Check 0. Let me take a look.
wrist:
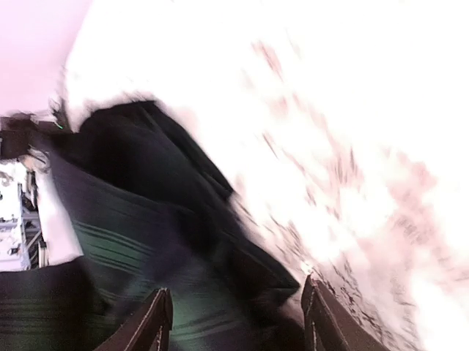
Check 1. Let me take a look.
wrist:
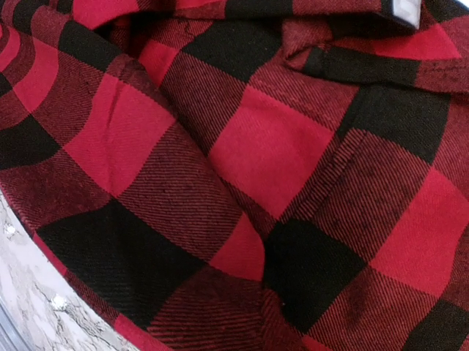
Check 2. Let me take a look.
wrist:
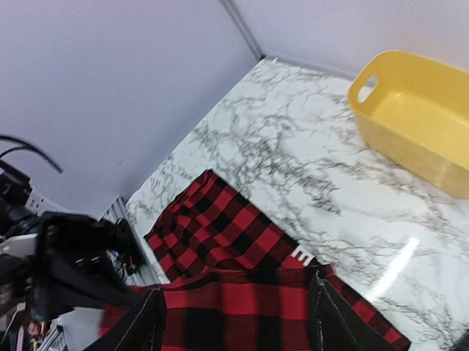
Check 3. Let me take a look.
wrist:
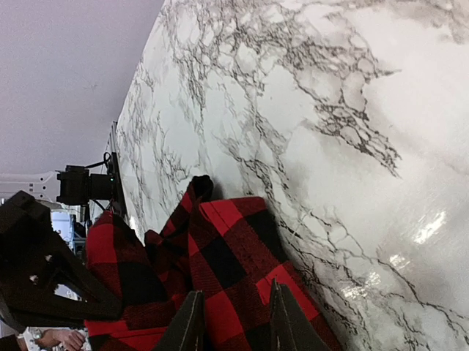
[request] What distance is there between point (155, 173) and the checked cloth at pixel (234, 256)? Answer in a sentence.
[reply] A string stretched from point (155, 173) to the checked cloth at pixel (234, 256) would measure 23.4 centimeters.
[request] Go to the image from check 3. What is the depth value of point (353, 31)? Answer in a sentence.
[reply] Point (353, 31) sits 13.1 centimeters from the camera.
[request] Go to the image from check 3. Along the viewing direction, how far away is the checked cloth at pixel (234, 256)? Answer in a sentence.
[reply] Looking through the camera, the checked cloth at pixel (234, 256) is about 16.4 centimeters away.
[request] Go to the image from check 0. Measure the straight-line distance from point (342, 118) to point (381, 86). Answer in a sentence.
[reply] Going straight from point (342, 118) to point (381, 86) covers 2.3 centimeters.
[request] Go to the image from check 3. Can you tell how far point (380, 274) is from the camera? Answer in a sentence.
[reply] Looking through the camera, point (380, 274) is about 11.2 centimeters away.
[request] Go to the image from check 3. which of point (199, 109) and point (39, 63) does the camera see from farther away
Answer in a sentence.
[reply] As for point (199, 109) and point (39, 63), the farther away is point (39, 63).
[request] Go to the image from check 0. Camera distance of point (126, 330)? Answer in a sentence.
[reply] Point (126, 330) has a depth from the camera of 6.2 centimeters.
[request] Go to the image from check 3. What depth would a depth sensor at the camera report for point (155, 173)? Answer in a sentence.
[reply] Point (155, 173) sits 36.3 centimeters from the camera.
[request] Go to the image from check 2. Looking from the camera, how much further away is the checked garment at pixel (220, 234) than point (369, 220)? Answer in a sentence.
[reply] From the viewpoint, the checked garment at pixel (220, 234) is farther than point (369, 220) by approximately 13.9 centimeters.
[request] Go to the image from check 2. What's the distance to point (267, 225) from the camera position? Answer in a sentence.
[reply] Along the camera's viewing axis, point (267, 225) is 49.5 centimeters out.
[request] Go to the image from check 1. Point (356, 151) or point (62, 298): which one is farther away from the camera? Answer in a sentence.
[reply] Checking point (356, 151) against point (62, 298), the farther from the camera turns out to be point (62, 298).
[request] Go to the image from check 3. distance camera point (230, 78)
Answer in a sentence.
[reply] From the lens, point (230, 78) is about 23.3 centimeters away.
